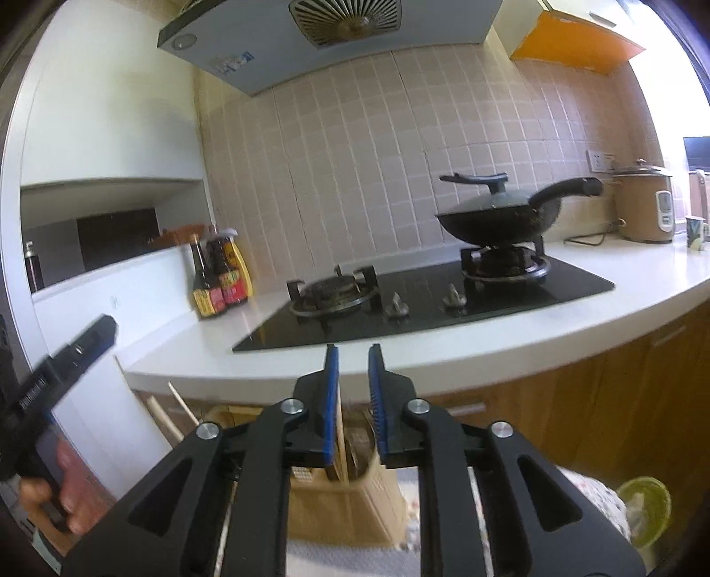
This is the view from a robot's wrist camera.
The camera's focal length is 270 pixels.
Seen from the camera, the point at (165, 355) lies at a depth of 21 inches.
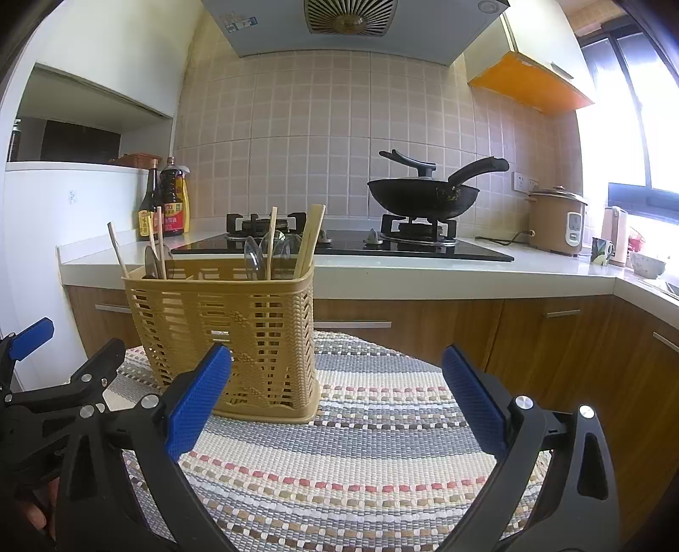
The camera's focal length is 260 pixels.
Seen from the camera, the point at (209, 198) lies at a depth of 35 inches.
